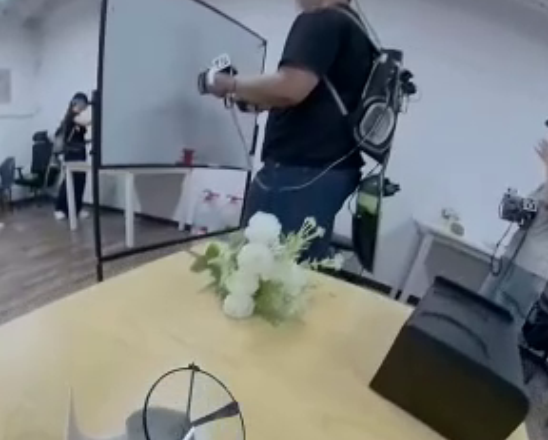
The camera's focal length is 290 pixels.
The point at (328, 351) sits 34.8 centimetres from the camera.
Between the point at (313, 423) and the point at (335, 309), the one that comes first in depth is the point at (313, 423).
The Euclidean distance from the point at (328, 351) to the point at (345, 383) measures 5.7 centimetres.
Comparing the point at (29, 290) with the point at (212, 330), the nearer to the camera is the point at (212, 330).
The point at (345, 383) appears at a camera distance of 29.5 centimetres.
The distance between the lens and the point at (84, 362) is 23.0 centimetres.
